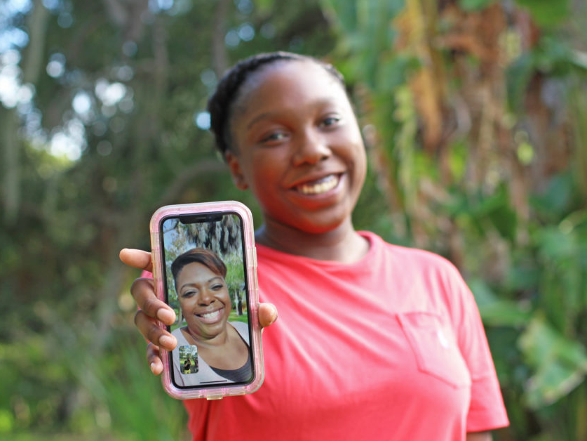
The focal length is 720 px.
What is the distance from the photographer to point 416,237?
389cm

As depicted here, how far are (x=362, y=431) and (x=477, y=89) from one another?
326 centimetres

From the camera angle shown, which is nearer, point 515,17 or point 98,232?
point 515,17

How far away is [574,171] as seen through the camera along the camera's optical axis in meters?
3.96

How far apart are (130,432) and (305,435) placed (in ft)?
5.59

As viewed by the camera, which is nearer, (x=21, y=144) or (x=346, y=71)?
(x=346, y=71)

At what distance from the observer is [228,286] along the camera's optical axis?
0.96 m

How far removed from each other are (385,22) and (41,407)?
21.9ft

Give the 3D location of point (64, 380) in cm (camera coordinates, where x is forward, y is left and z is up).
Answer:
(802, 253, -177)

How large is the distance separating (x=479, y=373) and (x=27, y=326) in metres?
7.88

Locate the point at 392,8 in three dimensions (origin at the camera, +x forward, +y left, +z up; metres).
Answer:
(3.15, -0.43, 0.93)

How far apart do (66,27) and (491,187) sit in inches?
214

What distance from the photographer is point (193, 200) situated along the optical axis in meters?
7.97

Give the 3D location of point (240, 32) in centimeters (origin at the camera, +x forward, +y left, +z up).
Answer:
(794, 59, 207)

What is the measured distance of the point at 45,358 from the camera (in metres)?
8.02

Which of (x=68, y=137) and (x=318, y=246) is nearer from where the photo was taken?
(x=318, y=246)

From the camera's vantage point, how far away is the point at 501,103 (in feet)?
13.0

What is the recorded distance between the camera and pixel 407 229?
3.84 m

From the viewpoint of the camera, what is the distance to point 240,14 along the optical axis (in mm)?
7964

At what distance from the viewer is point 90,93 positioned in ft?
23.8

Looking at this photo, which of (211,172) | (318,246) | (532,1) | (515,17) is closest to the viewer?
(318,246)

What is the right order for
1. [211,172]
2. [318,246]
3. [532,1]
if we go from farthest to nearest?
1. [211,172]
2. [532,1]
3. [318,246]

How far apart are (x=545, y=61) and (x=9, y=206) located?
14.4ft
